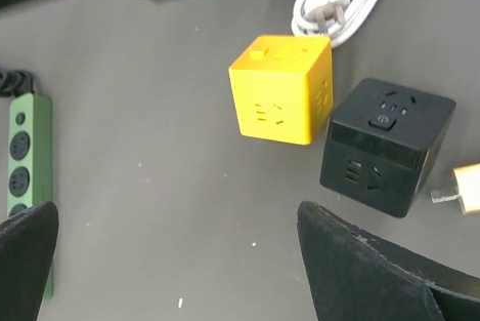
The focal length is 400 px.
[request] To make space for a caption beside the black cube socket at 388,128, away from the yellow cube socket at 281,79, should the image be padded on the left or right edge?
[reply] Right.
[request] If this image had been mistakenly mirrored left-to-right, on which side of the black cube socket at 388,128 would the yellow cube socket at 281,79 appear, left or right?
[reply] Right.
